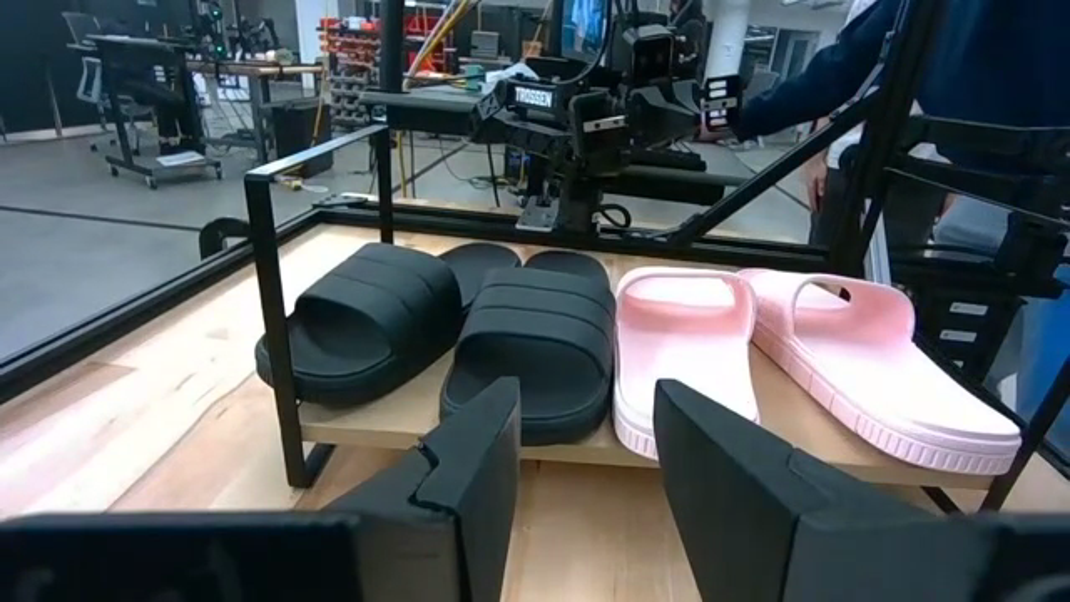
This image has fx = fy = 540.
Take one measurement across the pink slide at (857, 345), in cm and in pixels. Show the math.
True size ≈ 19.8 cm
Edge pixels: (778, 271), (994, 474)
Apparent size = √((994 - 778)² + (474 - 271)²) = 296 px
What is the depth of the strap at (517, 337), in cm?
31.5
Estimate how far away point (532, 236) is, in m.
0.790
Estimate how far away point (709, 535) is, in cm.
8.0
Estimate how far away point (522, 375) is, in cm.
31.0
